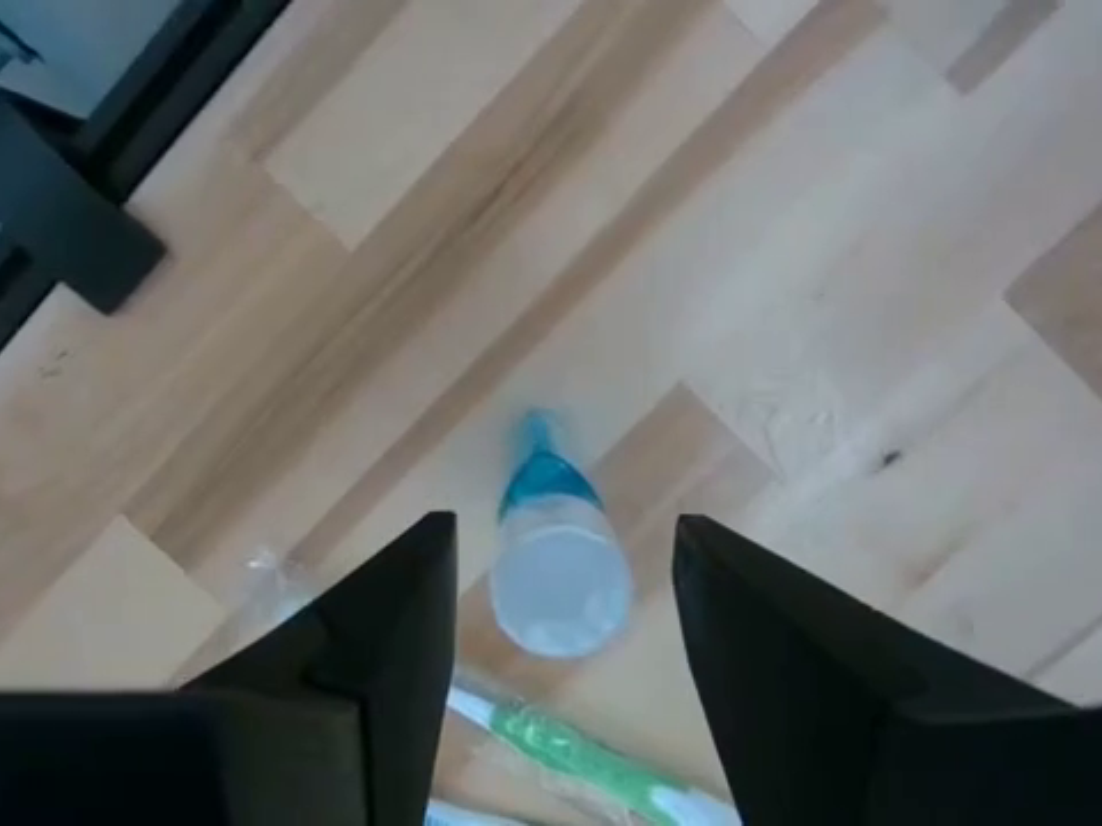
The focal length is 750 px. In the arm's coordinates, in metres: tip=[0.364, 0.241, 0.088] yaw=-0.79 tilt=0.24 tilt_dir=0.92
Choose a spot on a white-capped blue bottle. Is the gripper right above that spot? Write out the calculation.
White-capped blue bottle: at (561, 577)
Where the gripper would land: (565, 529)
Error right in the image ≈ -0.001 m
Error up in the image ≈ -0.008 m
Image right, in the arm's axes = (cos(yaw), sin(yaw)) = (cos(-0.79), sin(-0.79)) = (0.704, -0.710)
Image up, in the arm's axes = (-sin(yaw), cos(yaw)) = (0.710, 0.704)
Move = error right × image right + error up × image up = -0.001 × (0.704, -0.710) + (-0.008) × (0.710, 0.704) = (-0.006, -0.005) m
New position = tip + move = (0.364, 0.241) + (-0.006, -0.005) = (0.358, 0.236) m
Distance to move = √((-0.006)² + (-0.005)²) = 0.008 m
Lined up (within 0.02 m)? 0.008 < 0.02, so yes
